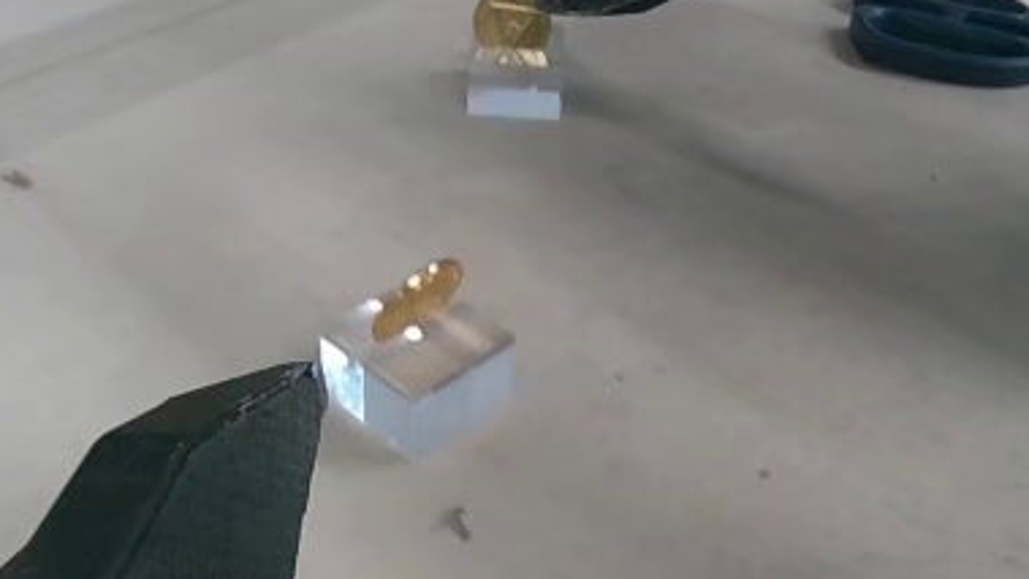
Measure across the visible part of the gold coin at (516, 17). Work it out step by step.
Real size ≈ 2.2 cm
Opposite edges: (473, 17), (549, 17)
Size in pixels = 549 − 473 = 76 px
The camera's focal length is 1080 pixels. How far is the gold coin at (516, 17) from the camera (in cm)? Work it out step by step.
Depth = focal length × real size / size in pixels = 1080 × 2.2 / 76 = 31.3 cm
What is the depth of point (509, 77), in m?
0.321
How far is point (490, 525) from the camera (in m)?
0.209
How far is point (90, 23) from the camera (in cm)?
34.0
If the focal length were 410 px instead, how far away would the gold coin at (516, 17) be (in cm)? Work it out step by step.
Depth = focal length × real size / size in pixels = 410 × 2.2 / 76 = 11.9 cm
